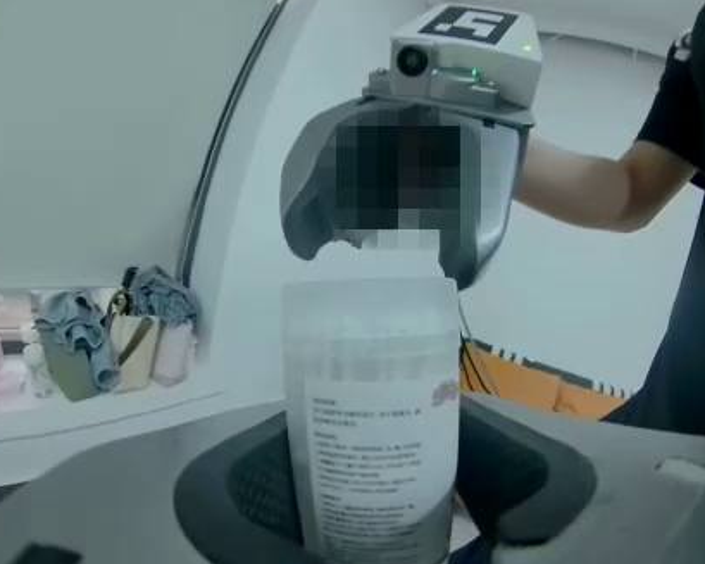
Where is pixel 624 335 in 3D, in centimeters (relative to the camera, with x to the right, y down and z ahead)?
(148.1, 33.8, 98.0)

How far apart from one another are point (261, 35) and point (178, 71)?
410 millimetres

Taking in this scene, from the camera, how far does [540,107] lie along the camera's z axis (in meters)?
1.182

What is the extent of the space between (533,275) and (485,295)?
31.1 cm

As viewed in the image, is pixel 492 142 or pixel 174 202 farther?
pixel 174 202

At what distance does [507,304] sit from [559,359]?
17.47 inches

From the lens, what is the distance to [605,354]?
40.69 inches

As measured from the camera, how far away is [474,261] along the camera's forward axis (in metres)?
0.074

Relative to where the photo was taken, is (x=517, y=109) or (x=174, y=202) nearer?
(x=517, y=109)

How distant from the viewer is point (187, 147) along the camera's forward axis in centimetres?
86.2

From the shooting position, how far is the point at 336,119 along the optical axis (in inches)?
4.80

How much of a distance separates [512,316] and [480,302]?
211 mm

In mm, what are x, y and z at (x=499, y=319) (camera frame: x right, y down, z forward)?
(856, 238, 1386)

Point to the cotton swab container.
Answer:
(374, 423)

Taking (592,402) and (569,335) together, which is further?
(569,335)

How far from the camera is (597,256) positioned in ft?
3.515

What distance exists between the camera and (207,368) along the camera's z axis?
963 millimetres

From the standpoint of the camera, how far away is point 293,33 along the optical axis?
0.767m
